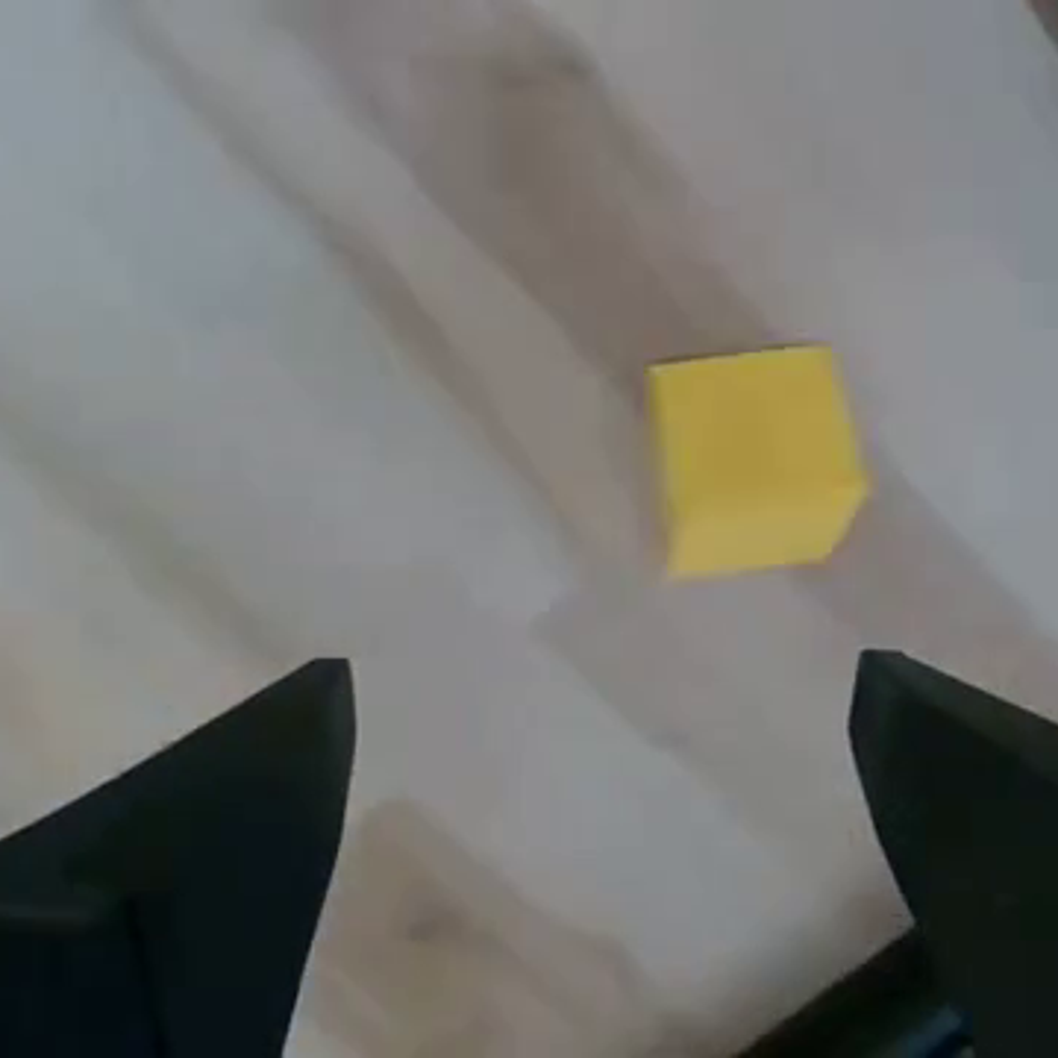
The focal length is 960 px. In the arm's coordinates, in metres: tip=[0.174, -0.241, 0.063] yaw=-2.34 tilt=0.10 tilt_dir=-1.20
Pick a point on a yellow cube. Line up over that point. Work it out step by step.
Yellow cube: at (753, 454)
Going straight down, the gripper lands at: (549, 529)
Error right in the image: about 0.035 m
Error up in the image: about 0.017 m
Image right, in the arm's axes = (cos(yaw), sin(yaw)) = (cos(-2.34), sin(-2.34)) = (-0.696, -0.718)
Image up, in the arm's axes = (-sin(yaw), cos(yaw)) = (0.718, -0.696)
Move = error right * image right + error up * image up = 0.035 * (-0.696, -0.718) + 0.017 * (0.718, -0.696) = (-0.012, -0.037) m
Goal = tip + move = (0.174, -0.241) + (-0.012, -0.037) = (0.162, -0.278) m
Length of the move = sqrt((-0.012)^2 + (-0.037)^2) = 0.039 m
Lined up before moving (within 0.02 m)? 0.039 >= 0.02, so no
